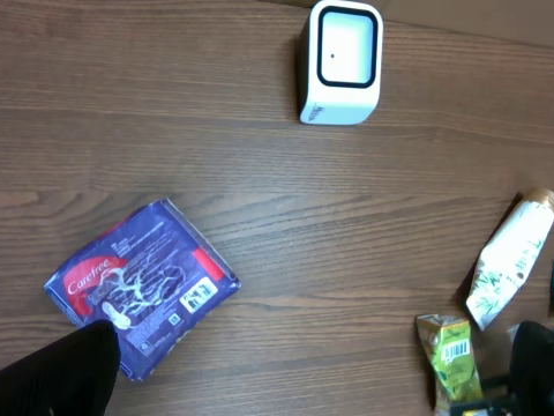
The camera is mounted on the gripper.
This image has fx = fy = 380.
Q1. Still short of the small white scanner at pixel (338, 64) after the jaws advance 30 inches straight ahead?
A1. No

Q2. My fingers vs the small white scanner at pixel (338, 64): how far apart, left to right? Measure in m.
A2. 0.033 metres right

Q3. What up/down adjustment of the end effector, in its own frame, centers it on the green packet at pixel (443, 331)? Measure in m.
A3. 0.245 metres down

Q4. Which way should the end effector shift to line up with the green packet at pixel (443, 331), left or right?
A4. Right

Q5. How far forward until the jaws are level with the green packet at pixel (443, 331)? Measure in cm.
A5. 25.7 centimetres

